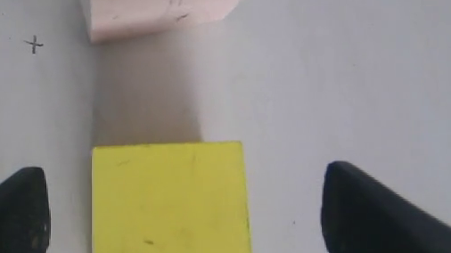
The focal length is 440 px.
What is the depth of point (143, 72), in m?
0.240
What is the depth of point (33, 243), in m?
0.108
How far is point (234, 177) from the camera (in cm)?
17.6
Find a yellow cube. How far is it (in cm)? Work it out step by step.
Pixel: (173, 243)
Edge pixels: (93, 224), (248, 224)
Size in pixels = 248 − 93 = 155 px
Physical size ≈ 6.0 cm
Distance from the camera = focal length × physical size ÷ size in pixels = 440 × 6.0 ÷ 155 = 17.0 cm
